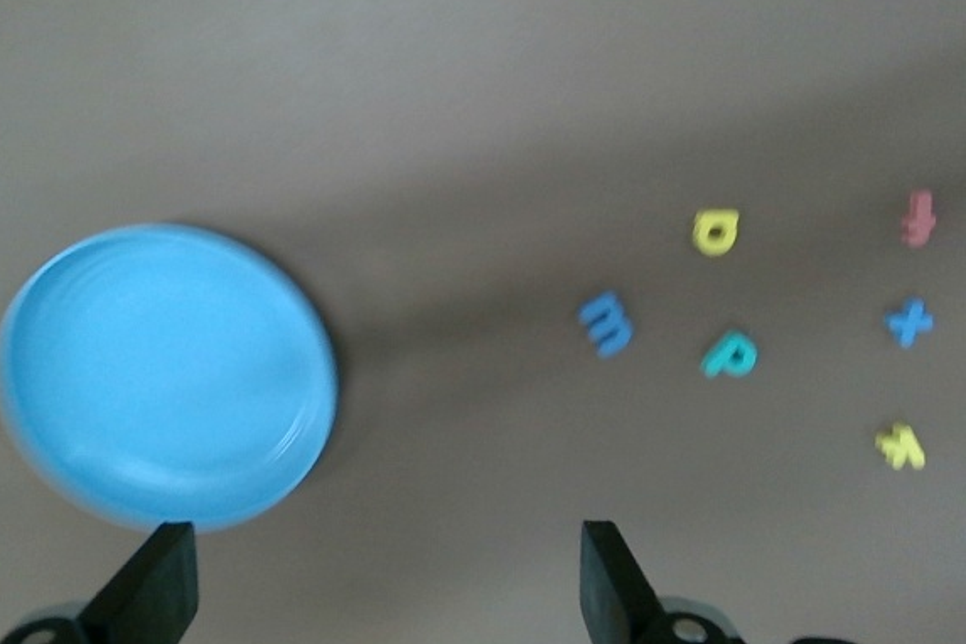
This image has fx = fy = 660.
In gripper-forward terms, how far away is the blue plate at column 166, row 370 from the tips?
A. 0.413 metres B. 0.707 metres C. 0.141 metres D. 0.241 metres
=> D. 0.241 metres
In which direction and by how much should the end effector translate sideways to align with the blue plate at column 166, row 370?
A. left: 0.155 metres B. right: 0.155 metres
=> A. left: 0.155 metres
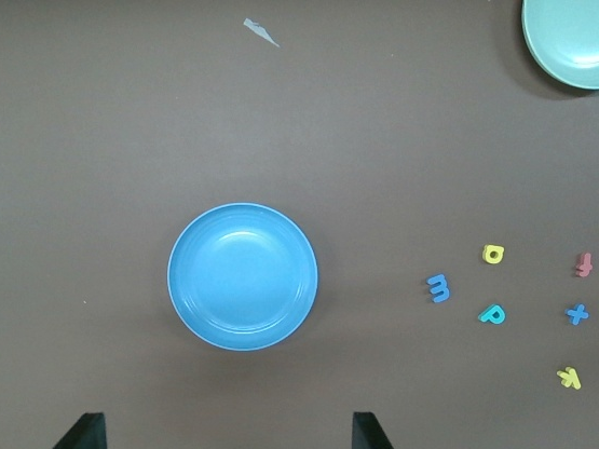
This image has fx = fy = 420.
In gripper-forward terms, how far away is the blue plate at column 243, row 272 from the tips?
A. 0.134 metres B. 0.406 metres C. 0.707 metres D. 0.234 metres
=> B. 0.406 metres
